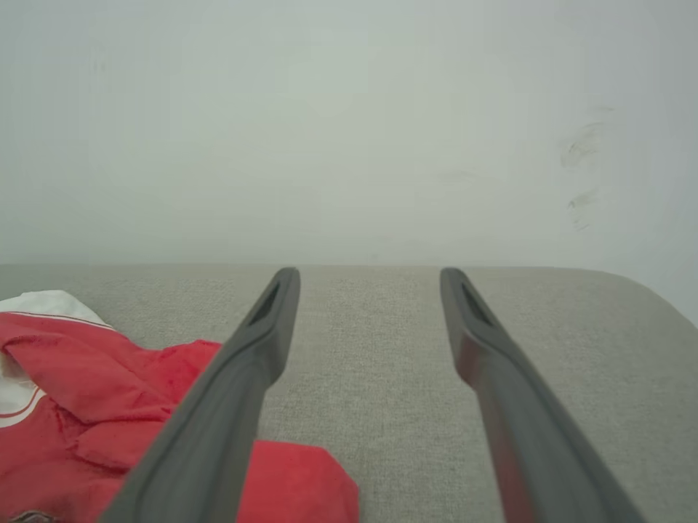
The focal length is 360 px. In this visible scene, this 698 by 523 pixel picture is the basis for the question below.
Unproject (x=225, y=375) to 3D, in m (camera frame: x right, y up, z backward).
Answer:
(-0.025, -0.023, -0.073)

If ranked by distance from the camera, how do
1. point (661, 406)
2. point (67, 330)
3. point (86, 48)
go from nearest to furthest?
point (661, 406)
point (67, 330)
point (86, 48)

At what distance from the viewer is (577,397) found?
0.26 meters

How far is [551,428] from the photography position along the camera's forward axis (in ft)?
0.20

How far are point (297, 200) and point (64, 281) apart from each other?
34.7 cm

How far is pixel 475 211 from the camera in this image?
592mm

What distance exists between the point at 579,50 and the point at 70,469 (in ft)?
2.28

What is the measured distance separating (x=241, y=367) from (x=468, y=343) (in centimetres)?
5.0

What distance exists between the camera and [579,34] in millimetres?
454

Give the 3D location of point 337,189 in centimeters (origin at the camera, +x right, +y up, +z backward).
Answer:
(-1.9, 12.2, -60.0)

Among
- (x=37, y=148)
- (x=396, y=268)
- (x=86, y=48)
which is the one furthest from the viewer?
(x=37, y=148)

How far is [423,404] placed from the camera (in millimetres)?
263

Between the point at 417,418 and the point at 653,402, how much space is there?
18.7cm

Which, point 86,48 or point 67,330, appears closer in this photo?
point 67,330

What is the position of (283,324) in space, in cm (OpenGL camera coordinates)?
(-1.6, -1.6, -8.9)

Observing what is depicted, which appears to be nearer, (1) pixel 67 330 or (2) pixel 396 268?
(1) pixel 67 330

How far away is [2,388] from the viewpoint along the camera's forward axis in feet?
0.98

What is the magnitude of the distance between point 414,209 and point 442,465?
0.44 metres

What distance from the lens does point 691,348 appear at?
0.31m

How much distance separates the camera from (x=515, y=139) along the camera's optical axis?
1.738ft

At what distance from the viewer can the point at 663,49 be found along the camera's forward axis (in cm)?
44.8

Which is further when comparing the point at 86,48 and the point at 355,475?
the point at 86,48

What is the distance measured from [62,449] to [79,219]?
1.937 ft
